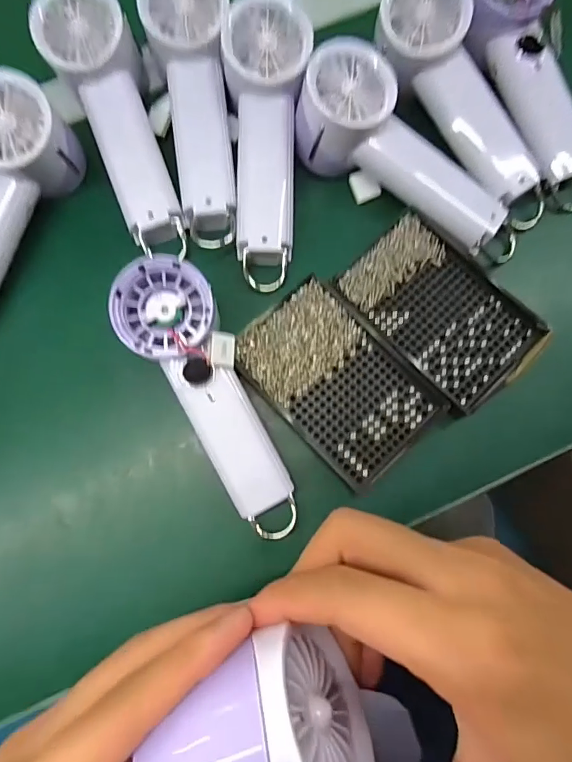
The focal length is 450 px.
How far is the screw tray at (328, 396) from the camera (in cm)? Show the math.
Opposite edges: (264, 313), (403, 453)
Real size ≈ 14.0 cm
Size in the image = √((403 − 264)² + (453 − 313)²) = 197 px
Distance = focal length × real size ÷ size in the image = 450 × 14.0 ÷ 197 = 32.0 cm
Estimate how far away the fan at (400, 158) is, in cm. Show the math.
Opposite edges: (314, 49), (477, 252)
Real size ≈ 18.4 cm
Size in the image = √((477 − 314)² + (252 − 49)²) = 260 px
Distance = focal length × real size ÷ size in the image = 450 × 18.4 ÷ 260 = 31.8 cm
